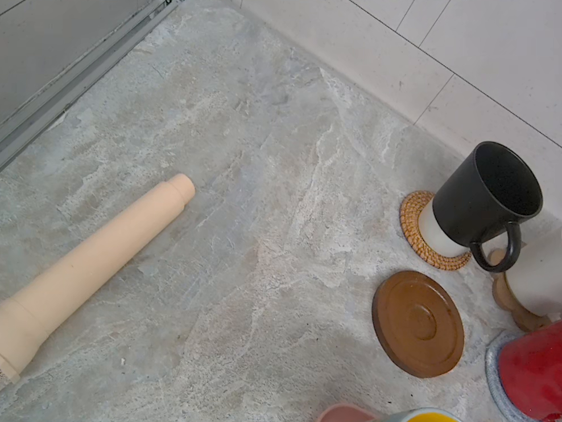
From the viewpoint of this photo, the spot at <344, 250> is 0.43 metres away.
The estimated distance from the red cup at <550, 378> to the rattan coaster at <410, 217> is 0.22 metres.
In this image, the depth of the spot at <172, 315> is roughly 0.32 metres.
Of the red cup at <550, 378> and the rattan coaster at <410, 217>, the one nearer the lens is the red cup.
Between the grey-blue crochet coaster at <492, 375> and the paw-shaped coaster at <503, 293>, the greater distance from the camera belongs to the paw-shaped coaster.
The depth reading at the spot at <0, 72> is 0.40 metres.
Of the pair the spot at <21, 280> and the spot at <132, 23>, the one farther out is the spot at <132, 23>.
